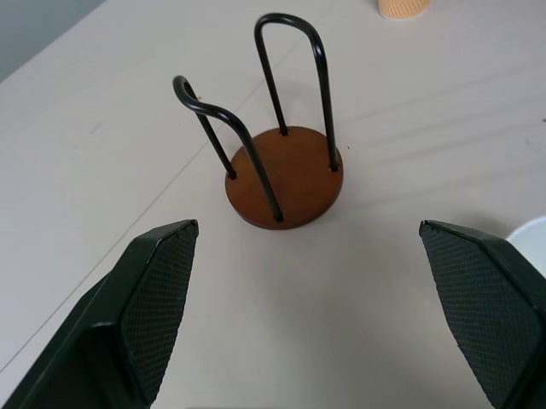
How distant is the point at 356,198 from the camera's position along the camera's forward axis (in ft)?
0.957

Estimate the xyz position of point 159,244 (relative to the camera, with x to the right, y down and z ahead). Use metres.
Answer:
(-0.026, 0.009, 0.076)

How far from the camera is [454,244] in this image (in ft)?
0.284

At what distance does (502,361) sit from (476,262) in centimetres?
2.1

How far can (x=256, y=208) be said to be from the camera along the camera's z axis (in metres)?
0.301

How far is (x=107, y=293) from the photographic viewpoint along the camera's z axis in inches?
2.49

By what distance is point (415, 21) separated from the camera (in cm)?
38.3

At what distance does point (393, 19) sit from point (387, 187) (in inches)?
9.20

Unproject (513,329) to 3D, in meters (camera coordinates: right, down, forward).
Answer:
(0.046, 0.024, 0.064)

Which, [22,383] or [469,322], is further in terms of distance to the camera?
[469,322]

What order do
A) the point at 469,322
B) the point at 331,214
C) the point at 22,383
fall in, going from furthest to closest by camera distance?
the point at 331,214, the point at 469,322, the point at 22,383

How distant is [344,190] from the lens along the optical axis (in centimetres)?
29.9

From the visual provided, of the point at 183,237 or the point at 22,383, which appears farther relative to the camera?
the point at 183,237

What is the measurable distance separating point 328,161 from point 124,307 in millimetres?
262

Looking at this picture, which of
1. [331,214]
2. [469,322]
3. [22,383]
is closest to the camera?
[22,383]

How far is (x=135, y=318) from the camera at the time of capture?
0.062 metres

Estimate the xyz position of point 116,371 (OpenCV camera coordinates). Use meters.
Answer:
(-0.029, 0.031, 0.062)

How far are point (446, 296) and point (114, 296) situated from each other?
83mm

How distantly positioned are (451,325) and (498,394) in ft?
0.069

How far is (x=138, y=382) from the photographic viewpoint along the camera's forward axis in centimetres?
6.4

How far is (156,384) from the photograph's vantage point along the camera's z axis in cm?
7.2

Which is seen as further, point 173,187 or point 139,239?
point 173,187
